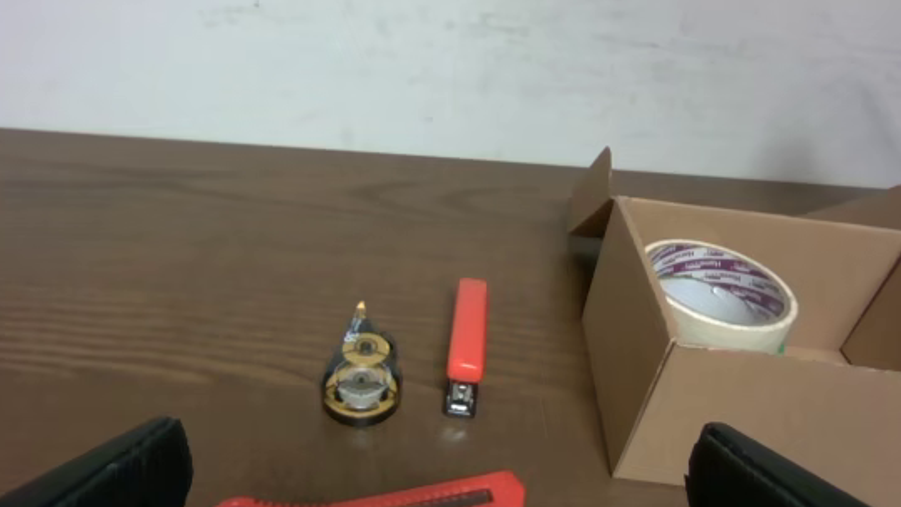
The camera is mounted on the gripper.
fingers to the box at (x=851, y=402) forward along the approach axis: 114mm
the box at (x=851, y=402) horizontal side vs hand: right
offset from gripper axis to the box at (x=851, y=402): 182mm right and 88mm down
